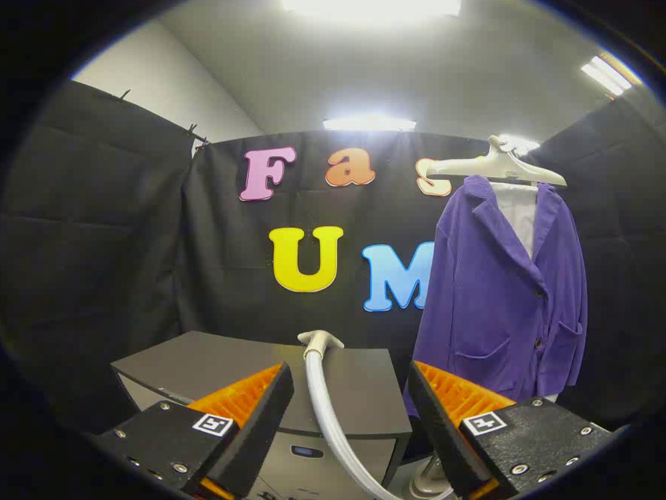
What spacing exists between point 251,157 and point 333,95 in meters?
2.023

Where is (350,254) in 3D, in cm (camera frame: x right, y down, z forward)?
(7.1, 2.1, 102.2)

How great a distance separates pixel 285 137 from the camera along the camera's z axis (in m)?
1.135

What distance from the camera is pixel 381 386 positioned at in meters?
0.331

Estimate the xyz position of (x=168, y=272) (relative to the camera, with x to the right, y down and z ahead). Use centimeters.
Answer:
(-72.3, 10.0, 89.6)

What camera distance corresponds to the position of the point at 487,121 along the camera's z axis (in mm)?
2311

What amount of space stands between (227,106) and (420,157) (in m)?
2.134

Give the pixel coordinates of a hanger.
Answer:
[497, 166]

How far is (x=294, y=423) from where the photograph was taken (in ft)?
0.750

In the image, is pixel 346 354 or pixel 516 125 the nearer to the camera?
pixel 346 354

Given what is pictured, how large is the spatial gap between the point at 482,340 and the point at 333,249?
749mm

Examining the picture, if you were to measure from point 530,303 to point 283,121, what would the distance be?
3473 mm

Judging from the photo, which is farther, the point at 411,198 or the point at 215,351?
the point at 411,198

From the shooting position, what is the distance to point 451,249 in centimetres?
42.9

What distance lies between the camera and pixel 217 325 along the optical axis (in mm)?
949

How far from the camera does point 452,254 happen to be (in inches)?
16.77

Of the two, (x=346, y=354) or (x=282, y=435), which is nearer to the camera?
(x=282, y=435)

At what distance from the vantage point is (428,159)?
1.060 meters
